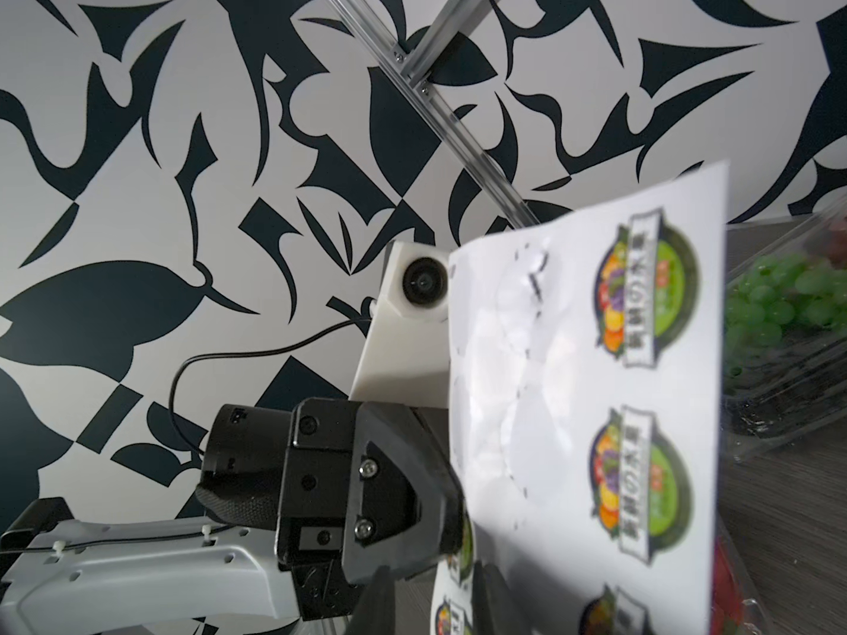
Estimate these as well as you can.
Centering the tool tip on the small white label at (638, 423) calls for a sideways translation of 30 millimetres to the right.
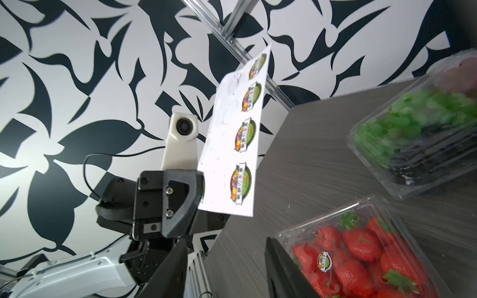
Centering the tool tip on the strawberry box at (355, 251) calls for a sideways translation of 184 millimetres to the right.
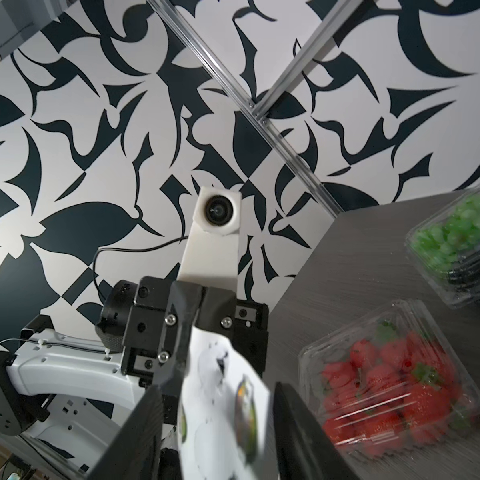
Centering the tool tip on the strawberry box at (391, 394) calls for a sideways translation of 199 millimetres to the right.
